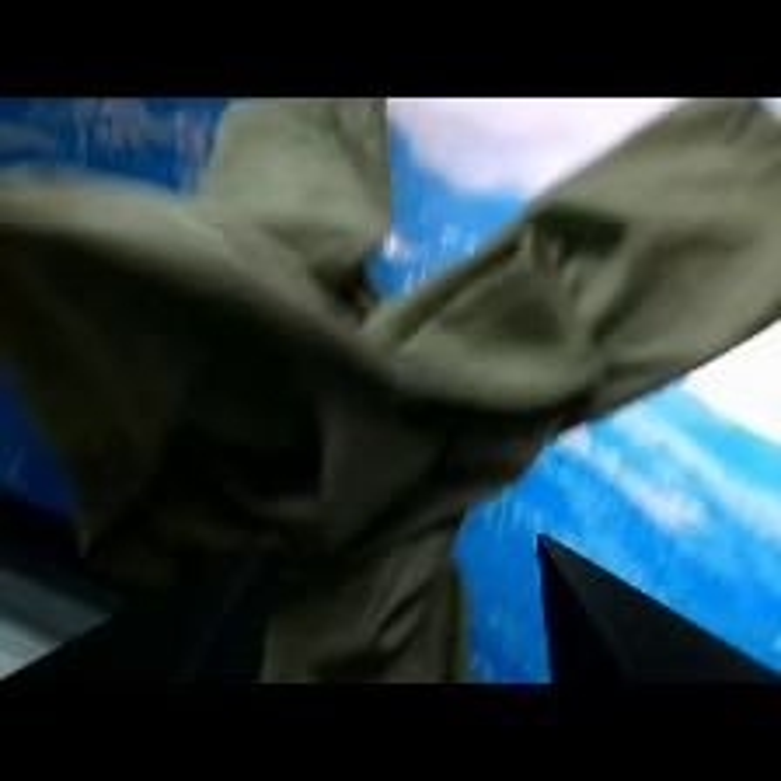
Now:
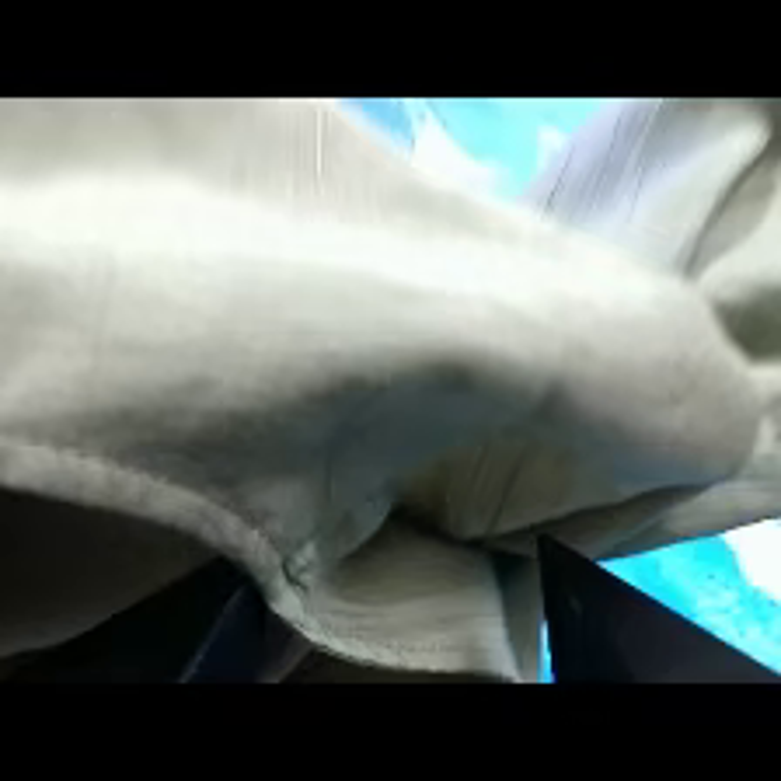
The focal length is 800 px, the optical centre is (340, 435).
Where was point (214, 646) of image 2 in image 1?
on the gripper
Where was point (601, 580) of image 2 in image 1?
on the gripper
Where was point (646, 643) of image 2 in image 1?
on the gripper
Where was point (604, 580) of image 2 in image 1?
on the gripper
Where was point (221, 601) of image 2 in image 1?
on the gripper
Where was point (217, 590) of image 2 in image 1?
on the gripper
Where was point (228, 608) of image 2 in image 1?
on the gripper
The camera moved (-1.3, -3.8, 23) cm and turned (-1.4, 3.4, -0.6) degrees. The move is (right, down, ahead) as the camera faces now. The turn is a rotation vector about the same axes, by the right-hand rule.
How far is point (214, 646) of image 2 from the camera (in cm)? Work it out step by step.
Same point in image 1: it moves with the camera, so can't triangulate
Depth by eye ~ 12.5 cm
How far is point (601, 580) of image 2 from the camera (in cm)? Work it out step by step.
Same point in image 1: it moves with the camera, so can't triangulate
Depth by eye ~ 13.9 cm
